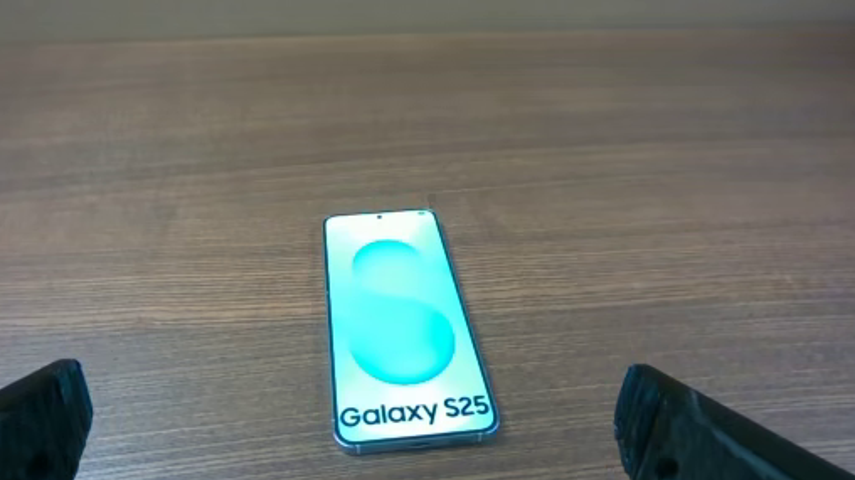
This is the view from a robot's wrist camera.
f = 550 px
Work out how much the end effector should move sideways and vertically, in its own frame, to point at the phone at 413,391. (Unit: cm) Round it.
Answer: Move the gripper 2 centimetres right and 11 centimetres down.
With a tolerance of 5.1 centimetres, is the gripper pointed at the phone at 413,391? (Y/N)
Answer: N
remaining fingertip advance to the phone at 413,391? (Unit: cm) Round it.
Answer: Estimated 11 centimetres.
